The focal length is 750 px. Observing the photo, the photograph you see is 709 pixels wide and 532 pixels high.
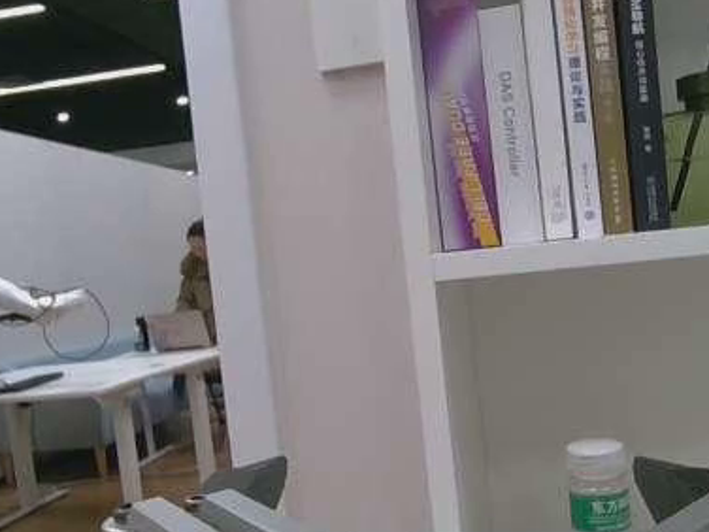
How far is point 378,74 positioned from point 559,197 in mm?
290

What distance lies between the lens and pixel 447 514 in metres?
0.480

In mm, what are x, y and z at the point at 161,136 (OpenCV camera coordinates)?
(-1723, -1154, 6919)

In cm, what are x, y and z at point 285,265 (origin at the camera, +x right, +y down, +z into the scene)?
(-6.9, 0.0, 76.5)

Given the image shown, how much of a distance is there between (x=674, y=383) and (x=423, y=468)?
25.8cm

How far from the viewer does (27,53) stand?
6.910 meters

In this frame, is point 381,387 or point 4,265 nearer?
point 381,387

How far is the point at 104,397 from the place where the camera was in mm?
2939

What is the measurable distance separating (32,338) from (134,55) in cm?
331.9

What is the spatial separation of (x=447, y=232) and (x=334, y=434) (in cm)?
31.0

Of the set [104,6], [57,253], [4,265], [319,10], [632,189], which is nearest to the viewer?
[632,189]

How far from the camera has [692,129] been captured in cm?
54.5

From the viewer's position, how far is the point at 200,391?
11.643 ft

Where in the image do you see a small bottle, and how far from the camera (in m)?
(596,483), 0.475 m

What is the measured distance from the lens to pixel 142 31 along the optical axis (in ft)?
21.550

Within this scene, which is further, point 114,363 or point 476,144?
point 114,363

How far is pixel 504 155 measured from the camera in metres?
0.524

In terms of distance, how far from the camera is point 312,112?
754mm
